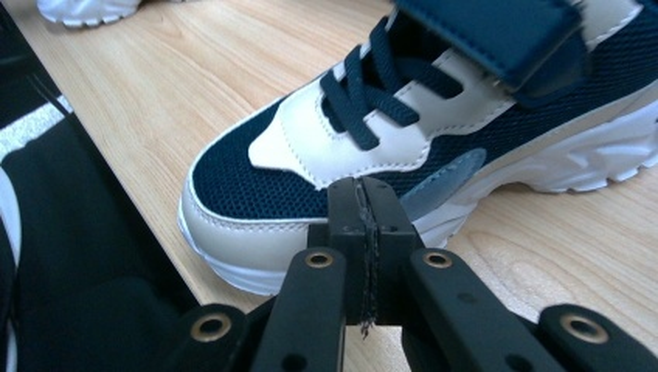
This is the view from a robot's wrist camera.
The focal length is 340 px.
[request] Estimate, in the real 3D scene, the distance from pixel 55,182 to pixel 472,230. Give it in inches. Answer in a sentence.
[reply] distance from pixel 55,182 to pixel 472,230 is roughly 13.2 inches
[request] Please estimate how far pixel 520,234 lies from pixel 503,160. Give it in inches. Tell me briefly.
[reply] Straight-line distance, pixel 520,234 to pixel 503,160: 1.7 inches.
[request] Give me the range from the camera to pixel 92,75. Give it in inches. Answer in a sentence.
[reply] Judging by eye, pixel 92,75 is 10.4 inches from the camera.
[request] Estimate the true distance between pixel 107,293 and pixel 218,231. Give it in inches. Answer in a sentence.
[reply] The distance from pixel 107,293 to pixel 218,231 is 6.9 inches.
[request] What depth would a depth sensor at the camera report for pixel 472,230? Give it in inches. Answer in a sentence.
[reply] The camera sees pixel 472,230 at a depth of 5.8 inches.
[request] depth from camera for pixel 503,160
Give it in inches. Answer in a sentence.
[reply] In camera coordinates, pixel 503,160 has a depth of 4.6 inches.
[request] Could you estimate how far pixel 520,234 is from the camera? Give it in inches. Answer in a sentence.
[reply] Pixel 520,234 lies at roughly 5.6 inches from the camera.
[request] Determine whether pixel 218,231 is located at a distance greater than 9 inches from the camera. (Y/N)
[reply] N.
